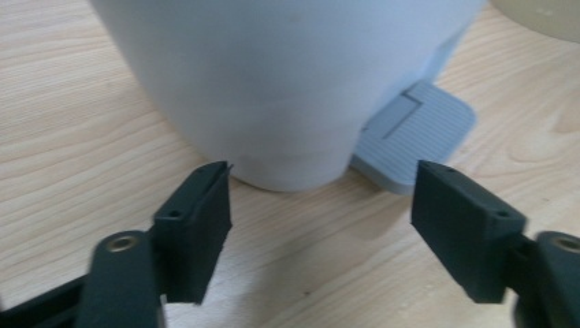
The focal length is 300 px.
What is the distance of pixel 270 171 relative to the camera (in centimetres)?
13.9

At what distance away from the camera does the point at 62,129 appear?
18.3 centimetres

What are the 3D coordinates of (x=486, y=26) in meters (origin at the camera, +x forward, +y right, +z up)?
(0.237, 0.160, 0.111)

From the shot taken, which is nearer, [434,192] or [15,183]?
[434,192]

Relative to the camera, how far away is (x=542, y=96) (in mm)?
199

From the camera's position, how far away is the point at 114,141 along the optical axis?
179 millimetres

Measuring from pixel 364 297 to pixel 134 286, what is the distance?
111 millimetres

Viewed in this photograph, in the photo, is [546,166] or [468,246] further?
[546,166]

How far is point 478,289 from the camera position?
2.85 inches

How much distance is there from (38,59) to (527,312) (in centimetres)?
30.2

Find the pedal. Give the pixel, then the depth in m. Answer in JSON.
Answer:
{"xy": [416, 133], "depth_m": 0.145}

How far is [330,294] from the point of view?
5.32 inches

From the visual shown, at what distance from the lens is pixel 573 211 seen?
0.156m

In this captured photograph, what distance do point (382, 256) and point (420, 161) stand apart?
6.6 cm

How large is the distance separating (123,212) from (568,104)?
284 millimetres

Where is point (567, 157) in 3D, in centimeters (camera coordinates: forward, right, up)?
(17.4, 16.5, 0.3)

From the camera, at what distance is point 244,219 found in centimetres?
15.4

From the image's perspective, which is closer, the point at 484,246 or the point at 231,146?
the point at 484,246
